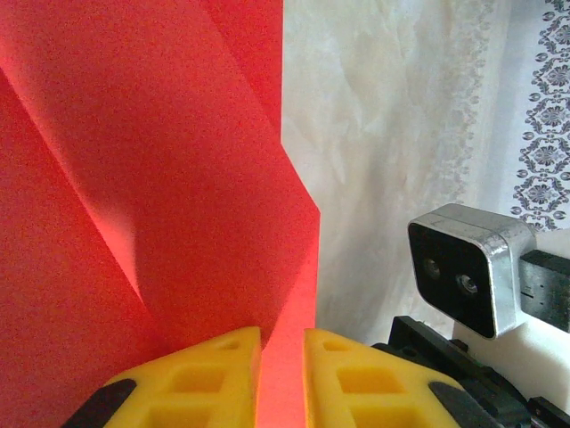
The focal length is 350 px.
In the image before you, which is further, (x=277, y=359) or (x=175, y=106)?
(x=277, y=359)

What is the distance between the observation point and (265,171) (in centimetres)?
8.4

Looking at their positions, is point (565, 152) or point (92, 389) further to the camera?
point (565, 152)

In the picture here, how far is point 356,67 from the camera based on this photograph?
0.144 m

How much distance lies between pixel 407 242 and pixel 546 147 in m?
0.453

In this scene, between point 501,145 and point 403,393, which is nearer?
point 403,393

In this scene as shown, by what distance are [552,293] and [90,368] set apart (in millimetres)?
135

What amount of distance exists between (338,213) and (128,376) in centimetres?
10.5

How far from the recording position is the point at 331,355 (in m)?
0.073

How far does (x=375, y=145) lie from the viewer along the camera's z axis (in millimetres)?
171

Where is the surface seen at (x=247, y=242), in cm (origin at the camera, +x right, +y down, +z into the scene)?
(-0.8, 0.6, 8.4)

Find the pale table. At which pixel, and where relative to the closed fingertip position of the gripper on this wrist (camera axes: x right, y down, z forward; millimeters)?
(383, 134), offset (52, -76, 84)

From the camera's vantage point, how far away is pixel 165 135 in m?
0.067

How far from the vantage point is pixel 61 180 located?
2.34 inches

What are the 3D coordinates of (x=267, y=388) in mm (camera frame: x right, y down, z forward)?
(-3, 49, 100)

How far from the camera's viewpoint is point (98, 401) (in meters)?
0.057

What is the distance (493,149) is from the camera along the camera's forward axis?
1.874 ft

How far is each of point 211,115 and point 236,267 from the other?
1.39 inches

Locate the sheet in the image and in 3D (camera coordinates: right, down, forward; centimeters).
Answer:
[134,197], at (-2.8, -0.4, 6.7)
